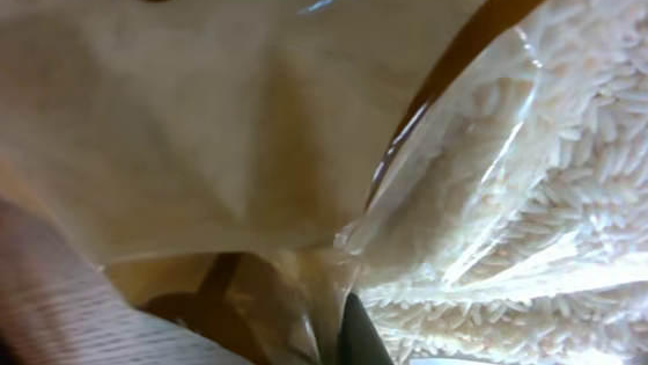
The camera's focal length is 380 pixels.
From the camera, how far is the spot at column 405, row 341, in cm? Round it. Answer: Around 10 centimetres
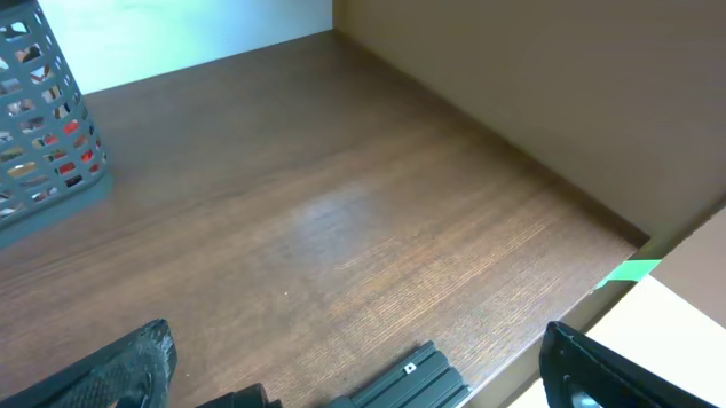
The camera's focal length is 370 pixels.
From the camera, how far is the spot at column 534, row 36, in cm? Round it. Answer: Around 54 centimetres
